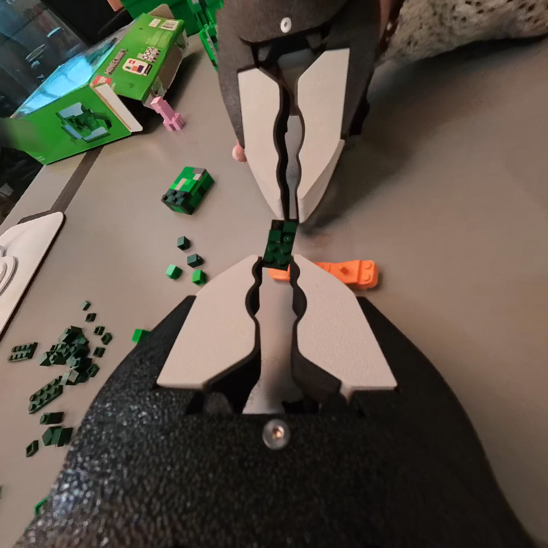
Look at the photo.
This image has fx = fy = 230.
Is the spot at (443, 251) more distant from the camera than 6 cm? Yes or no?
yes
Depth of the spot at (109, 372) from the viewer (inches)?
Approximately 7.4 in.
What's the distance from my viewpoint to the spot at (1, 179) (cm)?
The depth is 211.7 cm.
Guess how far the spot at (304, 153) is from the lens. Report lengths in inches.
5.6 in, roughly.
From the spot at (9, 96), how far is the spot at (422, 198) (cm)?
About 394.9 cm.
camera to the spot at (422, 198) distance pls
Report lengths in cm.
I'd say 15.8 cm.
